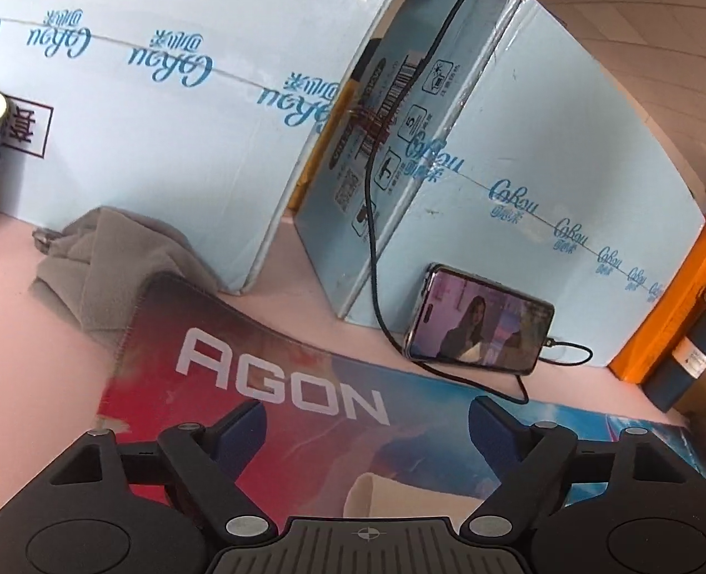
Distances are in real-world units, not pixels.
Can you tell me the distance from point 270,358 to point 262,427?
10.5 centimetres

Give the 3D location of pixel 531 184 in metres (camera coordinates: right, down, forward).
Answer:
(0.138, -0.082, 0.297)

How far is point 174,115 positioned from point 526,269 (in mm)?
303

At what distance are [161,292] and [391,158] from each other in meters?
0.186

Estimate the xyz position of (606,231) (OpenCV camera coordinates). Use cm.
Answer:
(25.3, -5.8, 35.8)

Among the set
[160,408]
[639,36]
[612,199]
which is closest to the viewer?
[160,408]

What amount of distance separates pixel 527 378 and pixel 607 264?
0.154 m

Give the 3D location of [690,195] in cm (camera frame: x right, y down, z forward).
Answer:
(42.0, -12.2, 38.4)

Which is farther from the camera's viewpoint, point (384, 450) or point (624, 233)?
point (624, 233)

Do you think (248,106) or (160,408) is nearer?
(160,408)

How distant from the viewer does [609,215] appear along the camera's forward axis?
1.135ft

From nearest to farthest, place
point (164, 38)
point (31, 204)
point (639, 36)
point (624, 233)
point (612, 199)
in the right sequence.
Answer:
point (164, 38) < point (31, 204) < point (612, 199) < point (624, 233) < point (639, 36)

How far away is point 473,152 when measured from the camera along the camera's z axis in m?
0.266

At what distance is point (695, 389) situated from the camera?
1.774 feet

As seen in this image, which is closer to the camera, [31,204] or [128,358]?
[128,358]

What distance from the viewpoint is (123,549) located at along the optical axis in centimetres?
4.7

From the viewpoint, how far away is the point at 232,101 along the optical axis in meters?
0.218

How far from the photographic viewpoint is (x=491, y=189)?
0.943ft

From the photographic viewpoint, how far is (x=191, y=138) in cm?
22.6

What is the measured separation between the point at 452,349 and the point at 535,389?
11.9 cm

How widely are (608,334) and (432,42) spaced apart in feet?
1.411

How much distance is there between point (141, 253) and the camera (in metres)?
0.220

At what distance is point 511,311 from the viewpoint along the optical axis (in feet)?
1.145
